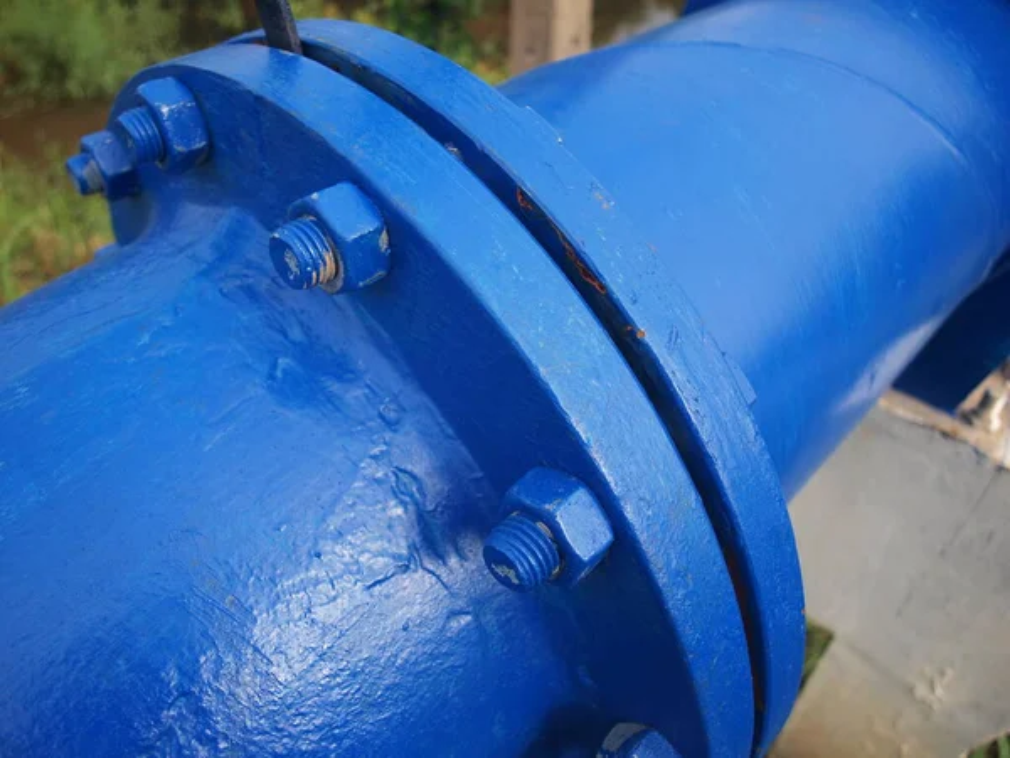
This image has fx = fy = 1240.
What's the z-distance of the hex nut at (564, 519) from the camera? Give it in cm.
35.2 centimetres
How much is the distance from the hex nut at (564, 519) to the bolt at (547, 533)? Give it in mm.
10 millimetres
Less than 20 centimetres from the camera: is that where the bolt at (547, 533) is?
no
